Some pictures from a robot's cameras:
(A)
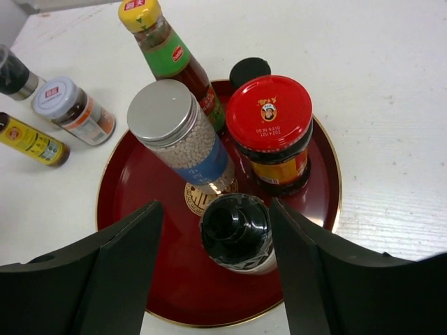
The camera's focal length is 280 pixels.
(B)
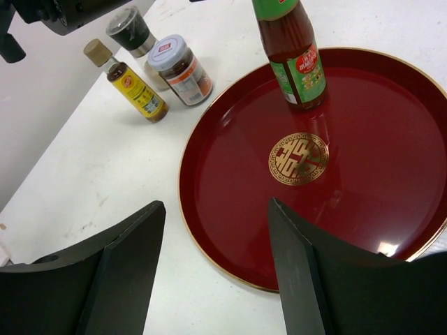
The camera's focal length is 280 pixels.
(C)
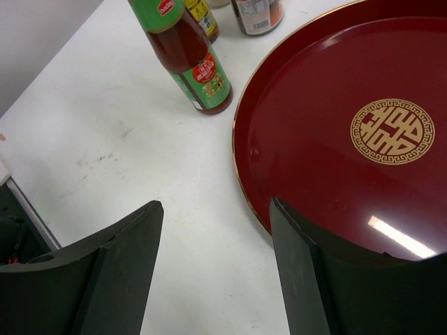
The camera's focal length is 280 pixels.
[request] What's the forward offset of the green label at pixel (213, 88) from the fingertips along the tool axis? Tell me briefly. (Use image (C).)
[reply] About 17.9 centimeters along the axis.
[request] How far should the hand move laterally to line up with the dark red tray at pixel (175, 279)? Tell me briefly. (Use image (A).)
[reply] 5.1 centimeters left, more or less.
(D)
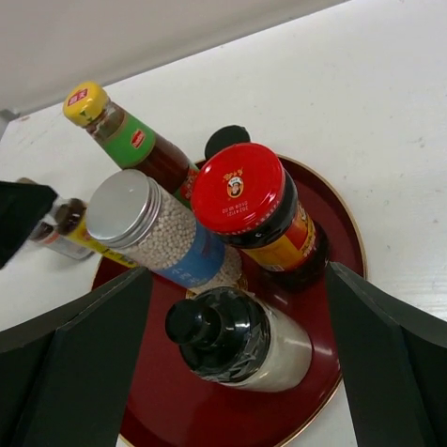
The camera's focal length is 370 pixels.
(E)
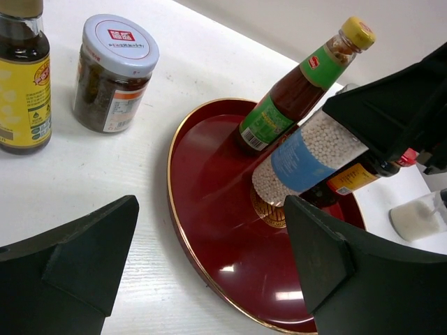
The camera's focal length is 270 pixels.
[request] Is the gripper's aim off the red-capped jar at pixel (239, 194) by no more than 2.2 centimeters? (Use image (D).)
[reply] no
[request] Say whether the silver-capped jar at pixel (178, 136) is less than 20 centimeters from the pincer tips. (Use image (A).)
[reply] yes
